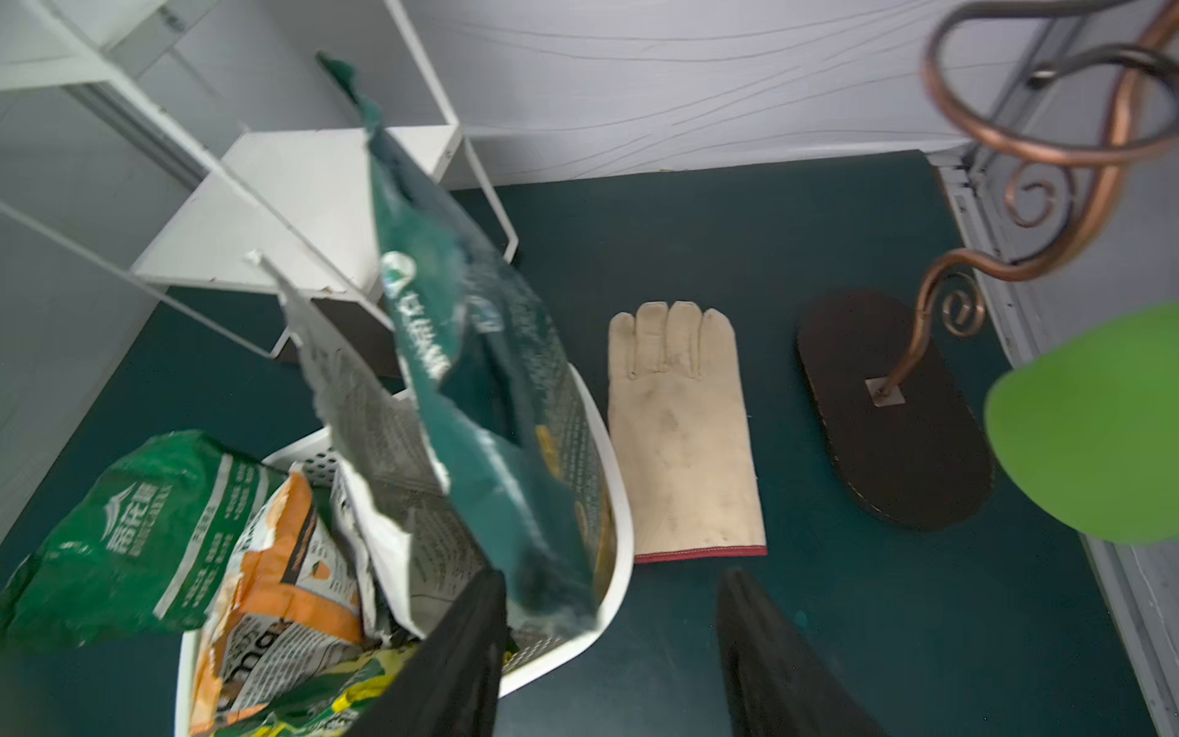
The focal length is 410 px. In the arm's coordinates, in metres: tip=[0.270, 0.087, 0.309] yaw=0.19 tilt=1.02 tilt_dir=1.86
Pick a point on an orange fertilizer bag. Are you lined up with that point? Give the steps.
Orange fertilizer bag: at (284, 627)
Spot straight below the gripper: (661, 624)
Offset right in the image ≈ -0.251 m
Offset up in the image ≈ -0.005 m
Image right, in the arm's axes = (cos(yaw), sin(yaw)) = (cos(0.19), sin(0.19)) = (0.982, 0.189)
Image up, in the arm's axes = (-sin(yaw), cos(yaw)) = (-0.189, 0.982)
Move = offset right × image right + offset up × image up = -0.251 × (0.982, 0.189) + (-0.005) × (-0.189, 0.982) = (-0.246, -0.052) m
Target = tip + move = (0.270, 0.087) + (-0.246, -0.052) = (0.024, 0.035) m
Distance to move = √((-0.246)² + (-0.052)²) = 0.251 m
Lined up (within 0.02 m)? 0.251 ≥ 0.02, so no
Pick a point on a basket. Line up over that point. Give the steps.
Basket: at (542, 653)
Spot straight below the gripper: (661, 624)
Offset right in the image ≈ -0.084 m
Offset up in the image ≈ -0.018 m
Image right, in the arm's axes = (cos(yaw), sin(yaw)) = (cos(0.19), sin(0.19)) = (0.982, 0.189)
Image up, in the arm's axes = (-sin(yaw), cos(yaw)) = (-0.189, 0.982)
Move = offset right × image right + offset up × image up = -0.084 × (0.982, 0.189) + (-0.018) × (-0.189, 0.982) = (-0.079, -0.034) m
Target = tip + move = (0.270, 0.087) + (-0.079, -0.034) = (0.191, 0.053) m
Distance to move = √((-0.079)² + (-0.034)²) = 0.086 m
Already lined up (within 0.02 m)? 0.086 ≥ 0.02, so no
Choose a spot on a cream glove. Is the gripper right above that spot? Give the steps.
Cream glove: at (677, 405)
Spot straight below the gripper: (661, 624)
Offset right in the image ≈ 0.030 m
Offset up in the image ≈ 0.178 m
Image right, in the arm's axes = (cos(yaw), sin(yaw)) = (cos(0.19), sin(0.19)) = (0.982, 0.189)
Image up, in the arm's axes = (-sin(yaw), cos(yaw)) = (-0.189, 0.982)
Move = offset right × image right + offset up × image up = 0.030 × (0.982, 0.189) + 0.178 × (-0.189, 0.982) = (-0.004, 0.180) m
Target = tip + move = (0.270, 0.087) + (-0.004, 0.180) = (0.266, 0.267) m
Distance to move = √((-0.004)² + 0.180²) = 0.180 m
Lined up (within 0.02 m)? 0.180 ≥ 0.02, so no
